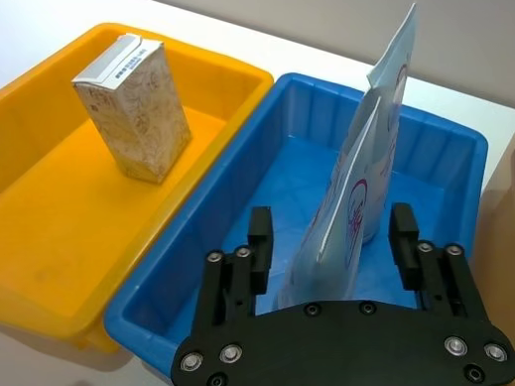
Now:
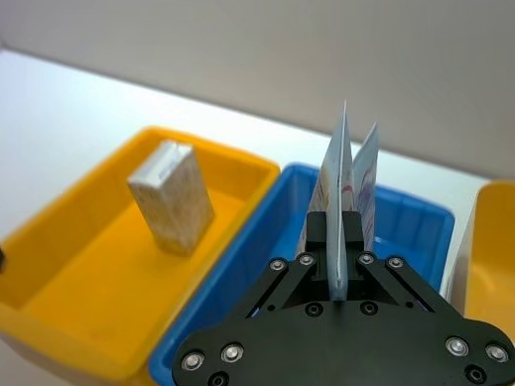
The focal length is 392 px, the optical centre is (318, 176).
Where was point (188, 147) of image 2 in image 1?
[155, 42]
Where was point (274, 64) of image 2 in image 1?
out of view
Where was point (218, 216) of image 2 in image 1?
[196, 138]
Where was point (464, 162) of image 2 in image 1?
[486, 85]
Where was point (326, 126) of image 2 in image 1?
[325, 39]
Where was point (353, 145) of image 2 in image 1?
[357, 62]
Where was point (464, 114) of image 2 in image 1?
[496, 24]
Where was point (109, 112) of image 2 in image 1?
[57, 12]
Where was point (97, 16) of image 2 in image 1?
out of view
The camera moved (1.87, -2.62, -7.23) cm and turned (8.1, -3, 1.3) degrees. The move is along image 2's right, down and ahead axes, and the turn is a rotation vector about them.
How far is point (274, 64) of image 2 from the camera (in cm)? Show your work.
Same point in image 1: out of view, so can't triangulate
Depth by eye ≈ 51.0 cm
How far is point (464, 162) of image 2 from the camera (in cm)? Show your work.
Same point in image 1: (486, 85)
Lens distortion: small
Without the rotation = (486, 85) rotated by (-8.1, 3, -1.3) degrees = (505, 136)
Shift in x = 505 - 464 = 41 px
Pixels from centre = 505 - 318 = 187 px
Depth = (focal length * move right - pixels from centre * move ahead) / shift = (392 * 1.87 - 187 * (-7.23)) / 41 = (733.04 - (-1352.01)) / 41 = 2085.05 / 41 = 50.9 cm
